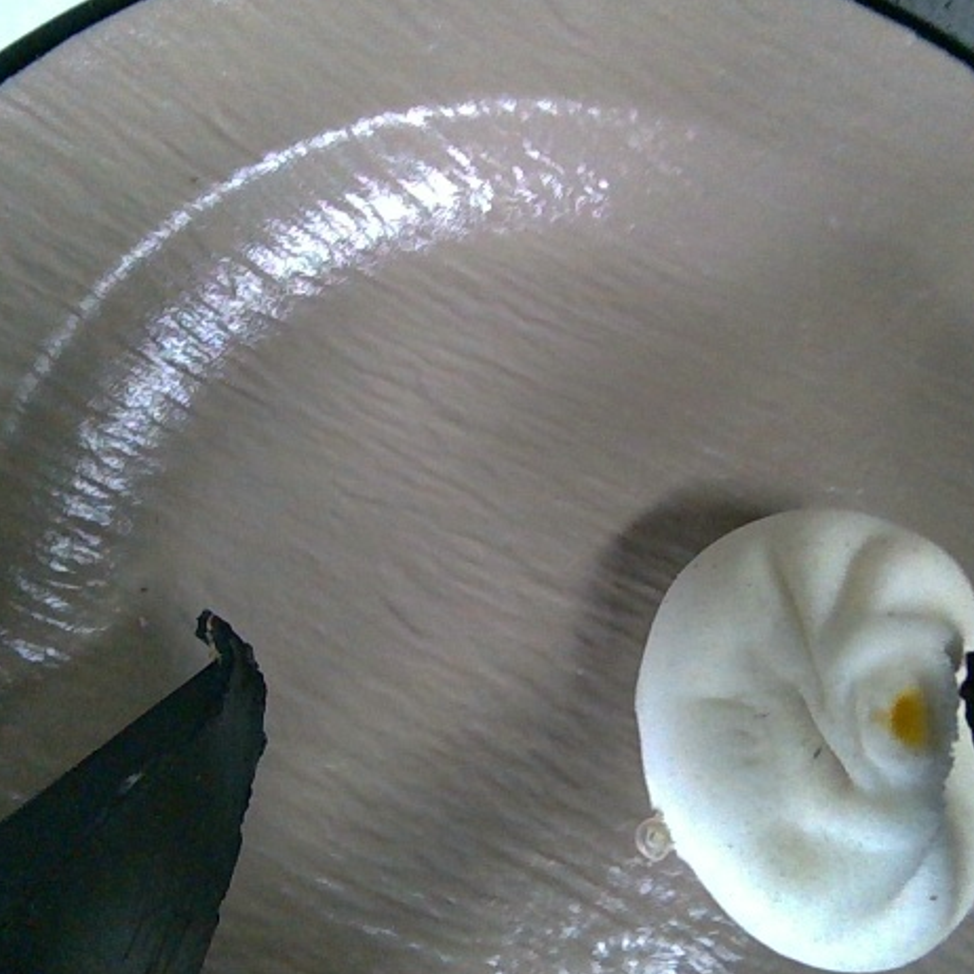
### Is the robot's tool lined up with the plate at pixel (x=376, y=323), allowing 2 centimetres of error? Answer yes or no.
No

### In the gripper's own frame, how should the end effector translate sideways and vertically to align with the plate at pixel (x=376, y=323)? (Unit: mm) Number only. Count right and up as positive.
[-33, 28]

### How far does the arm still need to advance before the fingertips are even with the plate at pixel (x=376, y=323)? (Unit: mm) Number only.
49

